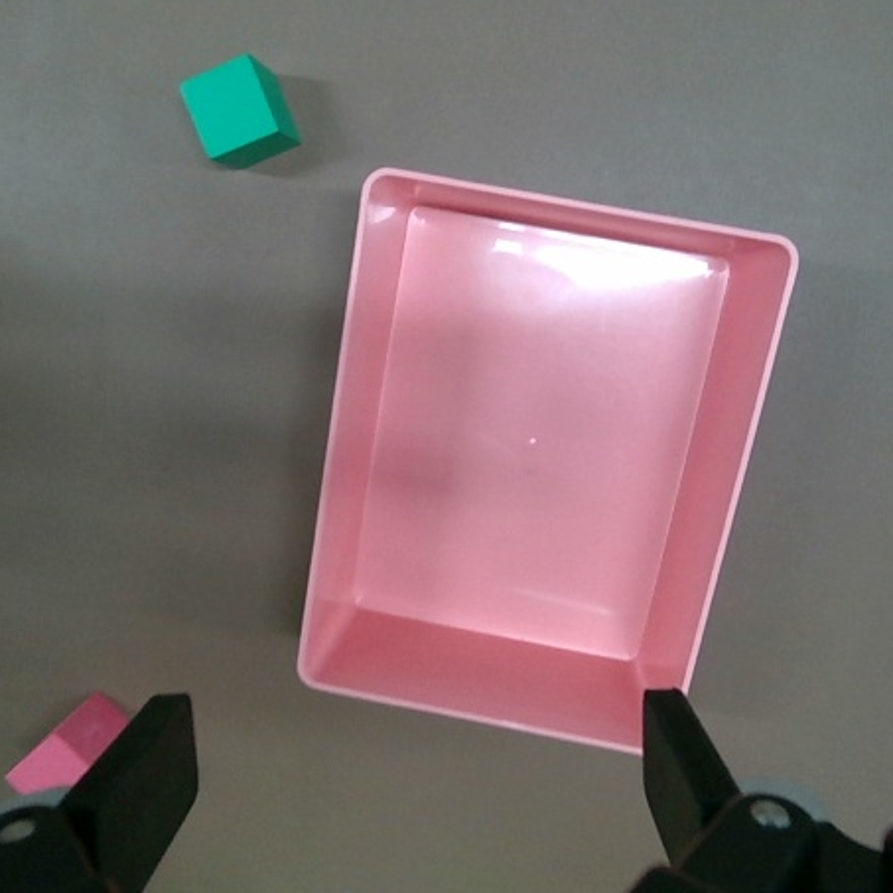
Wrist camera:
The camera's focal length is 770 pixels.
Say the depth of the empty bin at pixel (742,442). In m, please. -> I'd say 0.435 meters.
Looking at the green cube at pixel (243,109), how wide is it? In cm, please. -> 6.2 centimeters wide.
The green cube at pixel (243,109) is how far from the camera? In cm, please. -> Maybe 46.7 centimeters.
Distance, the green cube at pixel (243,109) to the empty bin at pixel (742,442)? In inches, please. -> My estimate is 14.2 inches.
